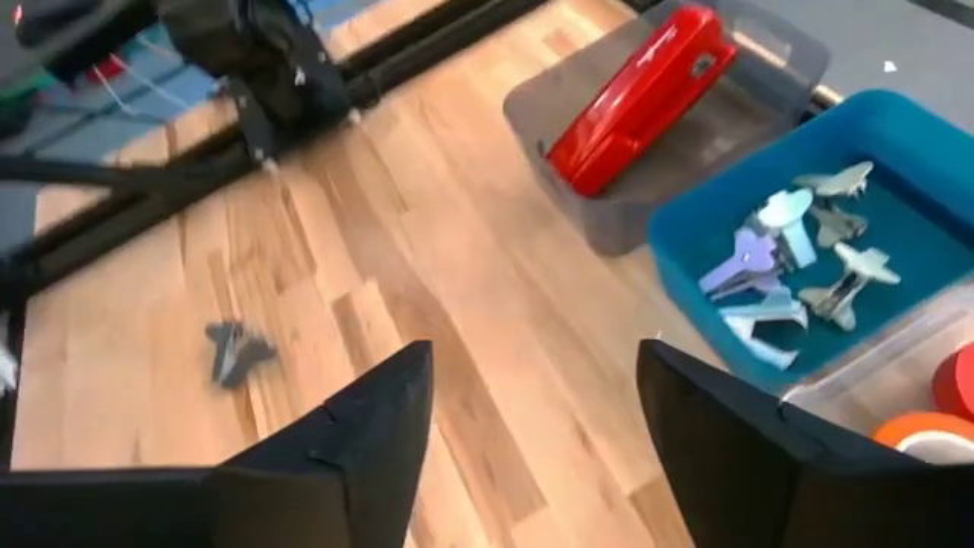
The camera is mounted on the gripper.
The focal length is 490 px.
What is the forward (approach-axis) distance from the jaw tips to the blue bin near (913, 130)? Answer in centimetres. A rough figure will do. Digits only. 22
What is the forward (approach-axis) distance from the jaw tips to the grey bin near (769, 38)? Answer in centimetres. A rough figure will do. Digits only. 30
which direction should the robot hand go, and how much, to face the grey bin near (769, 38) straight on
Answer in centimetres. A rough figure will do. right: 19, up: 9
State whether the blue bin near (913, 130) appears left or right of the gripper. right
